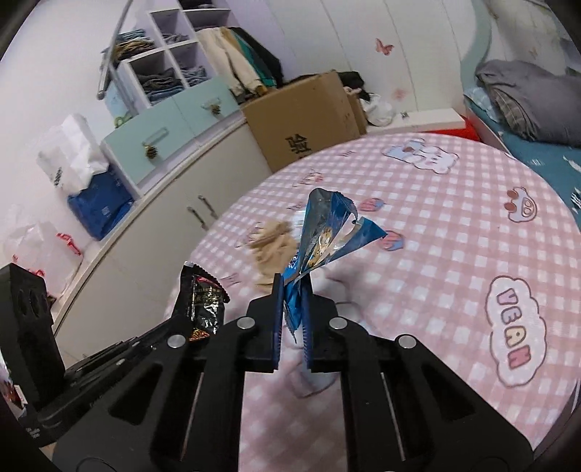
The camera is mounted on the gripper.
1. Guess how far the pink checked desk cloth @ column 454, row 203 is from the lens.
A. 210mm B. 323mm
A. 210mm
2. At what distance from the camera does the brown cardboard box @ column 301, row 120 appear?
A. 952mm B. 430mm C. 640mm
A. 952mm
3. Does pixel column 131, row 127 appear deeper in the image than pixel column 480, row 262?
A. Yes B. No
A. Yes
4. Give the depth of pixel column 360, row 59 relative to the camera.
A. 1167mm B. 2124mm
A. 1167mm
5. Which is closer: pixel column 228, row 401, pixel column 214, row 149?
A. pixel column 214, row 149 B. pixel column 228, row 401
B. pixel column 228, row 401
